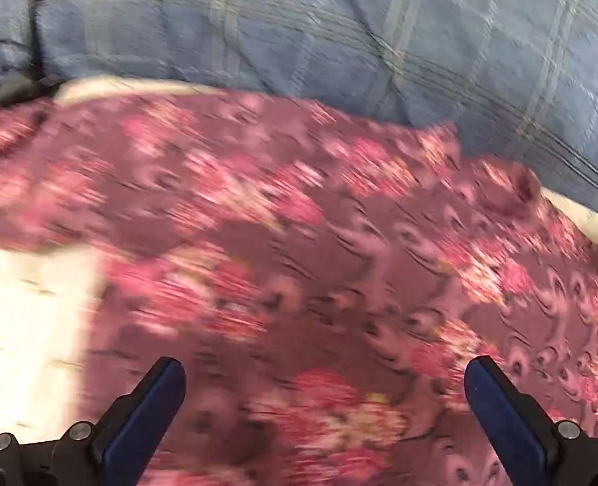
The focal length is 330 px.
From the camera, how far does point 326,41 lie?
0.776 ft

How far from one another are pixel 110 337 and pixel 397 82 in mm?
277

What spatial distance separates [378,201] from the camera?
0.685ft

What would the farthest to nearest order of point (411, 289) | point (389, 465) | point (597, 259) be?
point (597, 259), point (411, 289), point (389, 465)

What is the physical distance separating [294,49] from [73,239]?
8.54 inches

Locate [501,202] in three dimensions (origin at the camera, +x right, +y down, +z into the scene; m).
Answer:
(0.171, -0.038, 0.244)

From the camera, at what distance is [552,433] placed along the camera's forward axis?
0.177ft

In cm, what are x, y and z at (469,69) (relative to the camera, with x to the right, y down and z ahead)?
(14.2, -15.6, 23.3)

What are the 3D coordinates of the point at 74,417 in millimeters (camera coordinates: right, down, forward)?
(-114, 81, 119)

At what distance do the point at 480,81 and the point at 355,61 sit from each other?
0.113 m

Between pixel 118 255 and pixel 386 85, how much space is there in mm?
243

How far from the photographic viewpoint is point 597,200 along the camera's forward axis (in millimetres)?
282

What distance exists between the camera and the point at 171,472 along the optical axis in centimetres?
10.2

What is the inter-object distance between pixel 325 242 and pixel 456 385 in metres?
0.106

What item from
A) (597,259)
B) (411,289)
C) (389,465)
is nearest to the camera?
(389,465)

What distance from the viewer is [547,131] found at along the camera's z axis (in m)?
0.252

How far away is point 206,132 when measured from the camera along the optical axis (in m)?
0.215

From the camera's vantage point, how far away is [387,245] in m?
0.189

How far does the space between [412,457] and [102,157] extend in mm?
241

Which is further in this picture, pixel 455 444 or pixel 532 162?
pixel 532 162

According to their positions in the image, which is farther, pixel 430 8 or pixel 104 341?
pixel 430 8

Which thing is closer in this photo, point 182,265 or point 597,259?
point 182,265

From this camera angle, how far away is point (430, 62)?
236mm
